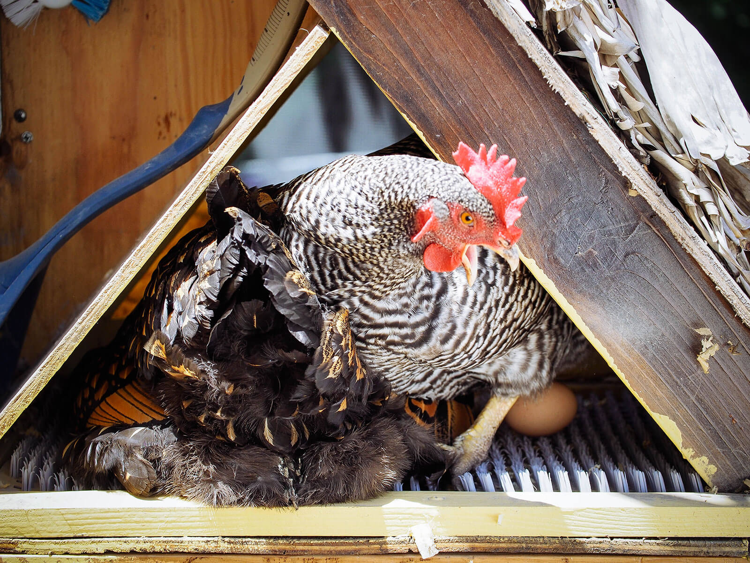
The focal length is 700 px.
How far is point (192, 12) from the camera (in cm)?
55.4
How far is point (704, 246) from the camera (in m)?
0.393
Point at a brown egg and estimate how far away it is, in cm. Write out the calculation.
Position in the image: (543, 411)
Opposite edges: (508, 425), (575, 400)
Apparent span = √((575 − 508)² + (425 − 400)²) = 72 px
Real span ≈ 5.4 cm
Depth = focal length × real span / apparent span = 700 × 5.4 / 72 = 52.5 cm
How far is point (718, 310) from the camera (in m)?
0.403
